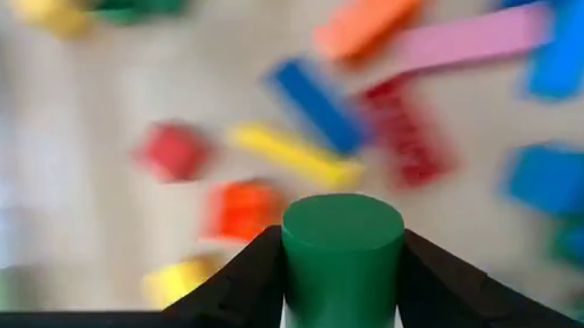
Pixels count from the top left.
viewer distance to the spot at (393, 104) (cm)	22.0
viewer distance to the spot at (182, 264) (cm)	23.4
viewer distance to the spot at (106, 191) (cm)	28.4
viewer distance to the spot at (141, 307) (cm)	27.1
